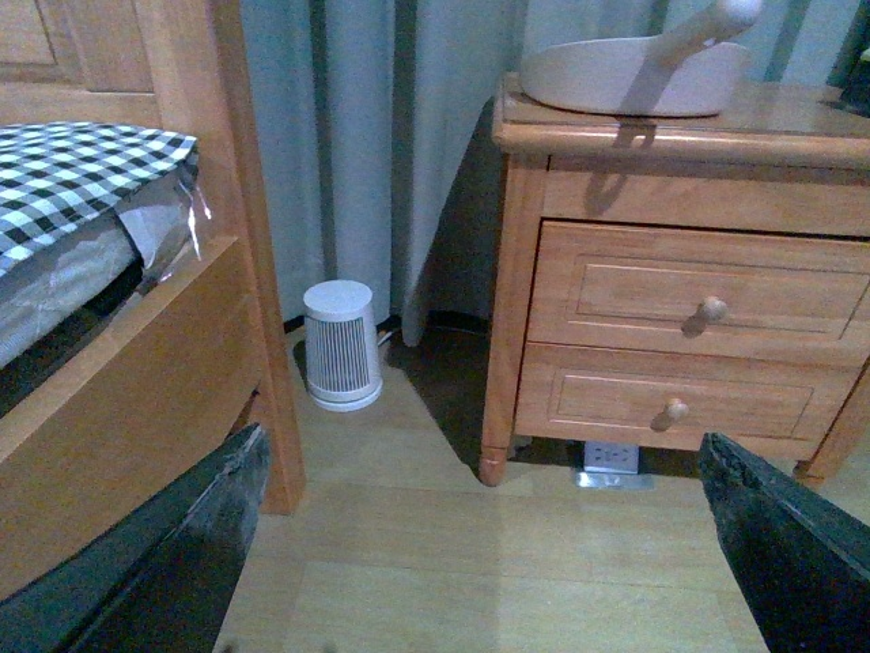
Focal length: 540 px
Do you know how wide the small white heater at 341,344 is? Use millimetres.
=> Around 113 millimetres across.
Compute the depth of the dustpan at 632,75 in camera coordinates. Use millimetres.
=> Looks like 503 millimetres.
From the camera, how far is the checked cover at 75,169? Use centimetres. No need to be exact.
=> Close to 35 centimetres.
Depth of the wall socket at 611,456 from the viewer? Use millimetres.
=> 805 millimetres or so.
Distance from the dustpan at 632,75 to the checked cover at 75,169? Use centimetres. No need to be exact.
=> It comes to 47 centimetres.
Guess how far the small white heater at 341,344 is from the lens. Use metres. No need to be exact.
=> Maybe 0.85 metres.
